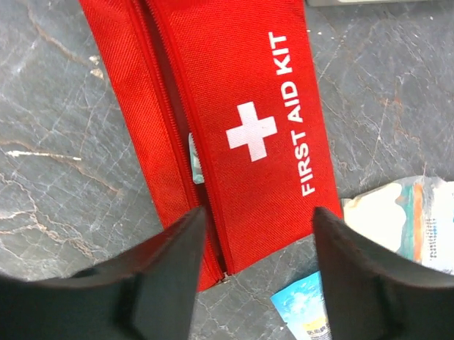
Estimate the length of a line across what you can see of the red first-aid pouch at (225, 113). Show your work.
Physical span: about 13.0 cm
Endpoints: (135, 147), (315, 81)
Apparent span = sqrt((315 - 135)^2 + (147 - 81)^2) = 192 px
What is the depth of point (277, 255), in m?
0.254
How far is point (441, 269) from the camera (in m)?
0.327
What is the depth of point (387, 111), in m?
0.287
